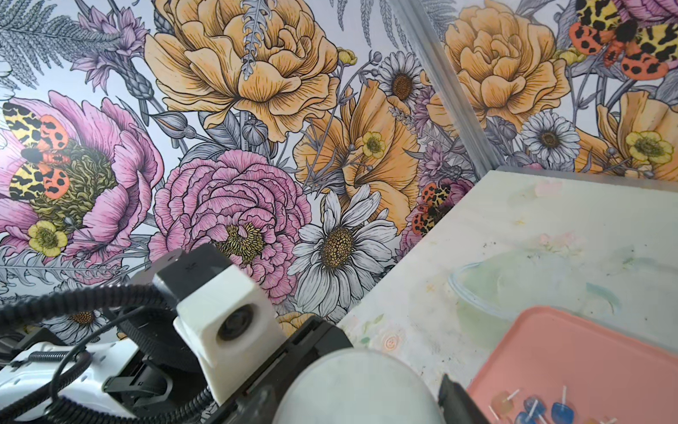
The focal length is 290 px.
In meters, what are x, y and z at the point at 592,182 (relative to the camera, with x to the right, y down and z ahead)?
(0.472, -0.050, 0.506)

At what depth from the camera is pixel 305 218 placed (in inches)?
27.38

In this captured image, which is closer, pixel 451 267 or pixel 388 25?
pixel 451 267

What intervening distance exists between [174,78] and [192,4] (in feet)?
0.41

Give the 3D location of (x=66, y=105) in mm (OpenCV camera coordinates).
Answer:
(-470, -169, 552)

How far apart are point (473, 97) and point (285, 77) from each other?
0.44m

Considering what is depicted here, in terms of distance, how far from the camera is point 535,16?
0.46 metres

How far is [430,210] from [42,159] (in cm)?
80.8

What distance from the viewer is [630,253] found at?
15.00 inches

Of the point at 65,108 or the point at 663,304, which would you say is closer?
the point at 663,304

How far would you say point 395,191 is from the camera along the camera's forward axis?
0.74 metres

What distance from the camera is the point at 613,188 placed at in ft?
1.54

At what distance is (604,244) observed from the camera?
0.41 meters

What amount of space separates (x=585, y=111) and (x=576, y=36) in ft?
0.41

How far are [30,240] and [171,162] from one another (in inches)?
10.90

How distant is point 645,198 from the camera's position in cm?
42.2

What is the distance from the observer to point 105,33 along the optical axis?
54.5 centimetres

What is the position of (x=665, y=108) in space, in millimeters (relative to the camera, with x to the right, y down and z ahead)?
(463, -137, 383)

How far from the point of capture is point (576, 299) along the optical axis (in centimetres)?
38.6

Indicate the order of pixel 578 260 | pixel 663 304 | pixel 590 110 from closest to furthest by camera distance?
pixel 663 304, pixel 578 260, pixel 590 110

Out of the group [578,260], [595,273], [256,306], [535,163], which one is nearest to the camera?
[256,306]

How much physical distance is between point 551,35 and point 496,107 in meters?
0.19

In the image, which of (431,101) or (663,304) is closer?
(663,304)
